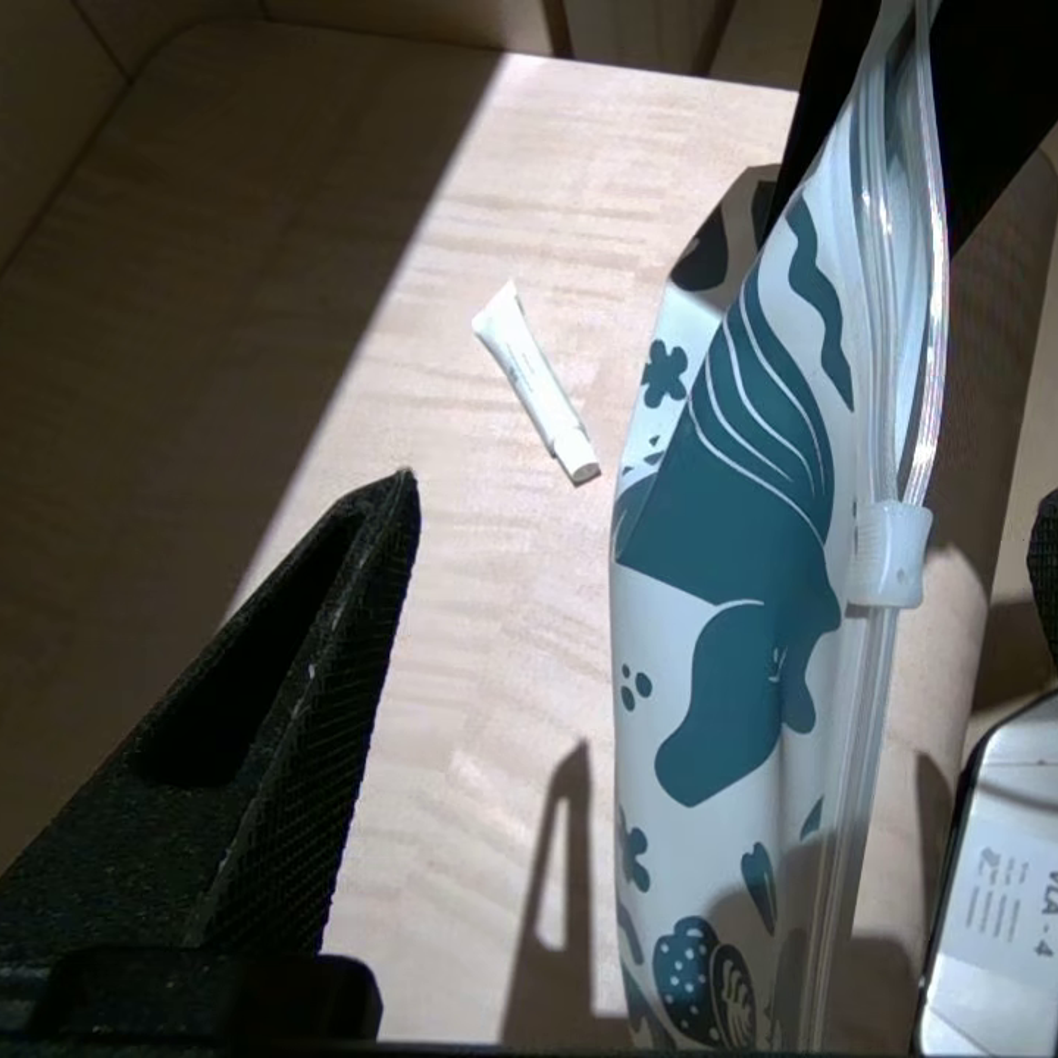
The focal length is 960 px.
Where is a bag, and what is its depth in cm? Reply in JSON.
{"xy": [820, 490], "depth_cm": 13.0}
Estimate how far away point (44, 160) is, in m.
0.359
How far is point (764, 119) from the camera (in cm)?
34.3
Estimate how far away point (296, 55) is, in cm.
38.3
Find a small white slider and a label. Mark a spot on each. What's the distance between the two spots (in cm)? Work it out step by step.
Small white slider: at (501, 328), depth ~ 31.0 cm
Label: at (1023, 891), depth ~ 70.1 cm
Gap in the image plane ~ 46.4 cm
Depth gap = 70.1 - 31.0 = 39.1 cm
Total distance = sqrt(gap in the image plane**2 + depth gap**2) = sqrt(46.4**2 + 39.1**2) = 60.7 cm
